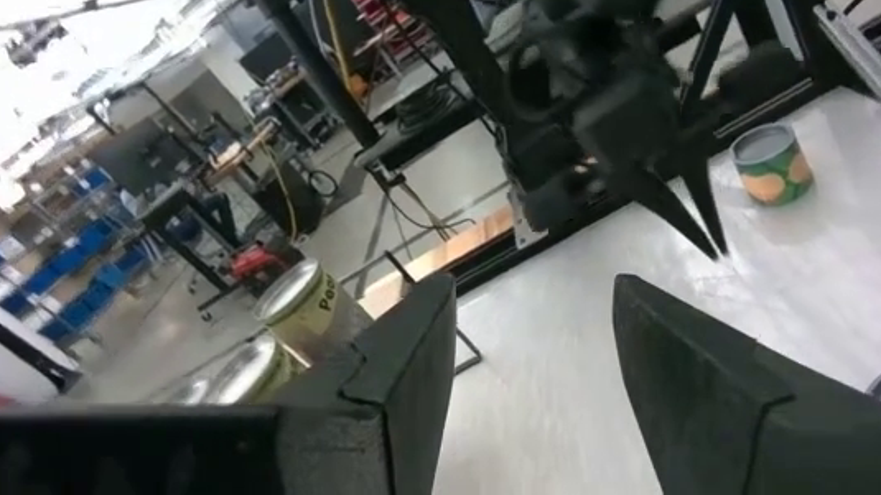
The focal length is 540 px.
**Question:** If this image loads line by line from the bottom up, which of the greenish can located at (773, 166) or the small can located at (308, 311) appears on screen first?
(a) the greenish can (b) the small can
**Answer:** b

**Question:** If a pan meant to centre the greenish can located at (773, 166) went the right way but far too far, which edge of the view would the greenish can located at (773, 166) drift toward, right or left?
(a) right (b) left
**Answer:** b

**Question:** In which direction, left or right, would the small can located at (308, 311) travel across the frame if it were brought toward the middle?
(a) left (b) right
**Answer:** b

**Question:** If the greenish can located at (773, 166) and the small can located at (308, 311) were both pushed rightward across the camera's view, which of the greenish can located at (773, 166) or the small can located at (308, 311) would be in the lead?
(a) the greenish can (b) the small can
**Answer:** a

